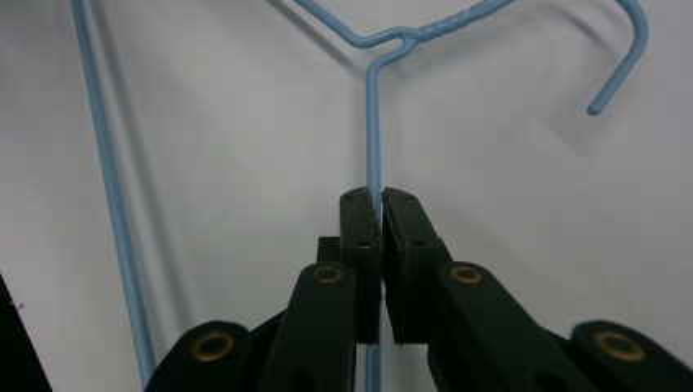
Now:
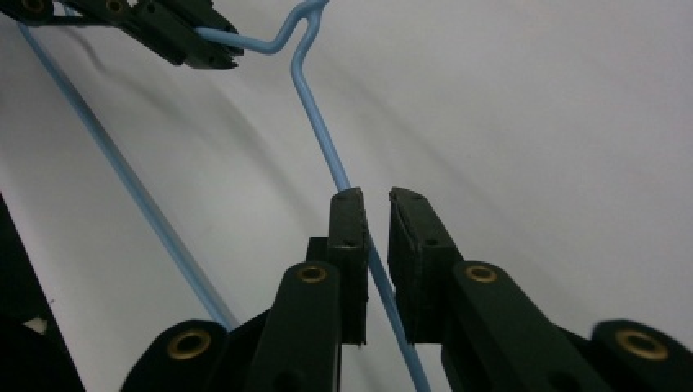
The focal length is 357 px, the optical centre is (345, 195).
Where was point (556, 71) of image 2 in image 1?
out of view
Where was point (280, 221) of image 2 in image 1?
[318, 205]
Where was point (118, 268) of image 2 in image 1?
[103, 266]
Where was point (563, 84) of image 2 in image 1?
out of view
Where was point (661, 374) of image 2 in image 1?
on the gripper
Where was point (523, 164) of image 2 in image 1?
[654, 131]
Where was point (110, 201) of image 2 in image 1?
[88, 173]
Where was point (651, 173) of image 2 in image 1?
out of view
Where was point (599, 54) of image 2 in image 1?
out of view
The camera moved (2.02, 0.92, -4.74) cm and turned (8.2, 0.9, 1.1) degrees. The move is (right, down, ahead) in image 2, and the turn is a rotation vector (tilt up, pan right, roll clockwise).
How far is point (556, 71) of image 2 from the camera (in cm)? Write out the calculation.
In image 1: out of view, so can't triangulate
Depth by eye ≈ 20.7 cm
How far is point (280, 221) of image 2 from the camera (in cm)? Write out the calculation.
In image 1: (318, 205)
Lens distortion: small
Corrected for the turn = (318, 205) rotated by (-8.2, -0.9, -1.1) degrees = (313, 257)
Disparity in y = 257 − 221 = 36 px
Pixels from centre = 257 − 195 = 62 px
Depth = (focal length × move down − pixels from centre × move ahead) / disparity = (357 × 0.92 − 62 × (-4.74)) / 36 = (328.44 − (-293.88)) / 36 = 622.32 / 36 = 17.3 cm
